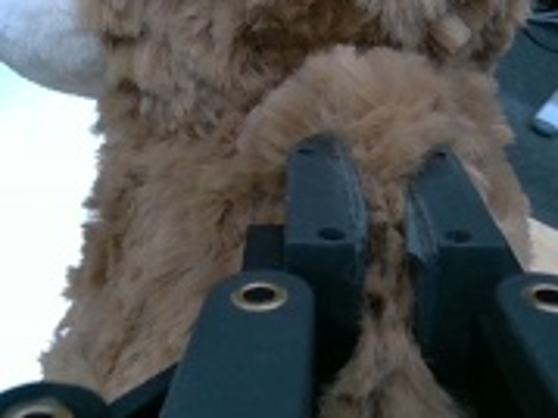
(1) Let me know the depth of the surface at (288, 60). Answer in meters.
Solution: About 0.118 m
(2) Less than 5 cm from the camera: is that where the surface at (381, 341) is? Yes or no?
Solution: No
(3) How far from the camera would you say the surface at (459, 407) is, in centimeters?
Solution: About 8.4 cm
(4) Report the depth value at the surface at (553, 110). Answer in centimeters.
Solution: About 159.2 cm
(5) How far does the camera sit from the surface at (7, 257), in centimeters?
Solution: About 48.0 cm
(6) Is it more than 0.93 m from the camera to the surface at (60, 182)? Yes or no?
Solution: No
